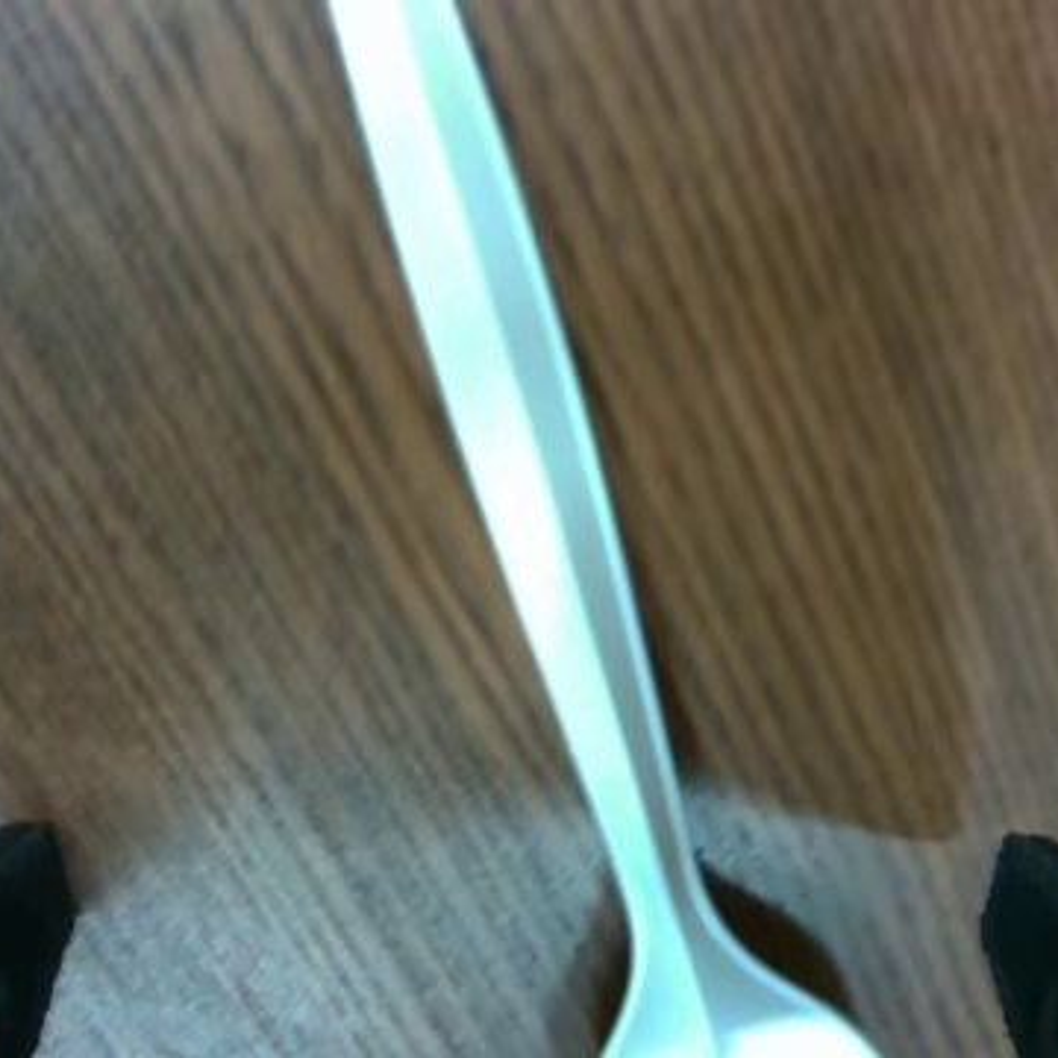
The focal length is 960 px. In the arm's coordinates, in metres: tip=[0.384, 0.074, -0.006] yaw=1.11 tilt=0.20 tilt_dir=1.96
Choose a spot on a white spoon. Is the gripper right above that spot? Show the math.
White spoon: pixel (712, 1003)
Spot straight below the gripper: (517, 854)
Error right in the picture ≈ 0.020 m
Error up in the picture ≈ -0.015 m
Picture right, in the arm's axes = (cos(yaw), sin(yaw)) = (cos(1.11), sin(1.11)) = (0.445, 0.896)
Picture up, in the arm's axes = (-sin(yaw), cos(yaw)) = (-0.896, 0.445)
Move = error right × picture right + error up × picture up = 0.020 × (0.445, 0.896) + (-0.015) × (-0.896, 0.445) = (0.022, 0.011) m
Target = tip + move = (0.384, 0.074) + (0.022, 0.011) = (0.406, 0.085) m
Length of the move = √(0.022² + 0.011²) = 0.025 m
Lined up (within 0.02 m)? 0.025 ≥ 0.02, so no
